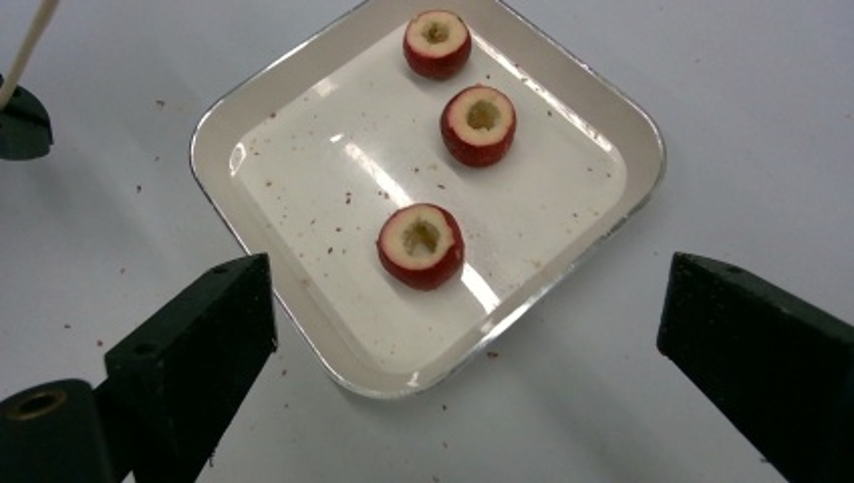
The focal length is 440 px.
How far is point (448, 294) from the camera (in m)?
0.165
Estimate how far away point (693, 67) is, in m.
0.193
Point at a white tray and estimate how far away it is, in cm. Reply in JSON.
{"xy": [319, 153], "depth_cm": 19.2}
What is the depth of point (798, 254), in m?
0.161
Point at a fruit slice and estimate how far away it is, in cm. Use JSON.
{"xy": [419, 244], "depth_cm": 15.8}
